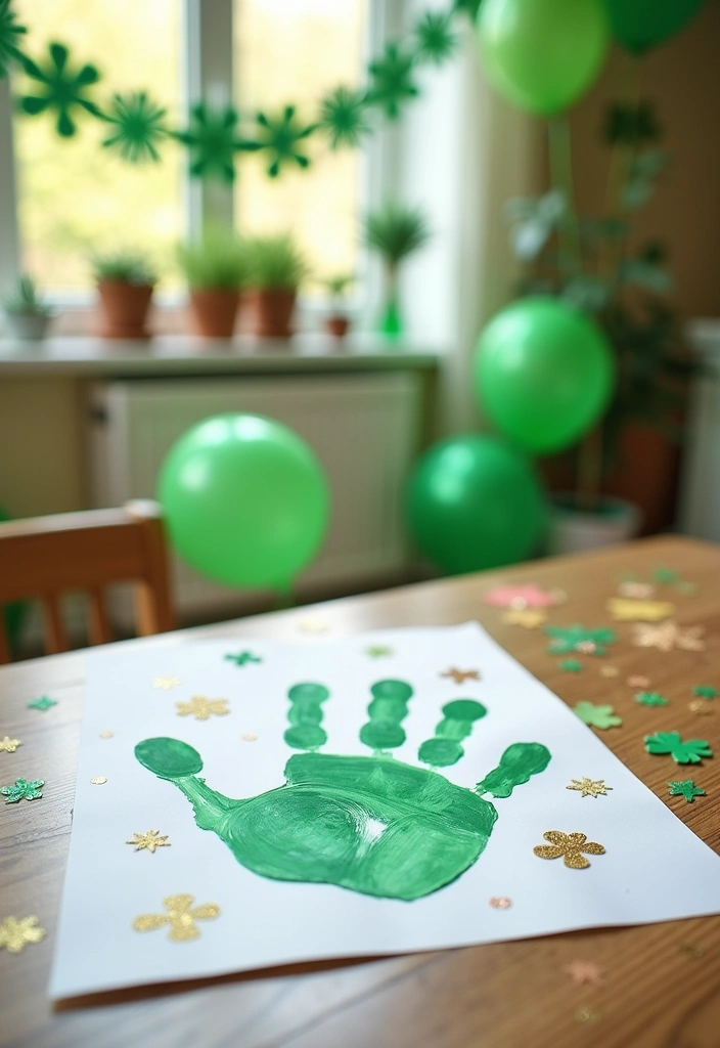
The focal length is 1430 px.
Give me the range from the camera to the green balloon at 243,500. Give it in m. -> Looks like 1.97 meters.
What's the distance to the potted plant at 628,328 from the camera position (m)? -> Depth: 2.80 meters.
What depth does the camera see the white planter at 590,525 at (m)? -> That's 2.82 meters.
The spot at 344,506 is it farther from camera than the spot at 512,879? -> Yes.
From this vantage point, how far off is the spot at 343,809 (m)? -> Somewhere near 1.10 meters.
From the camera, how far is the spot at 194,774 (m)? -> Around 1.14 meters.
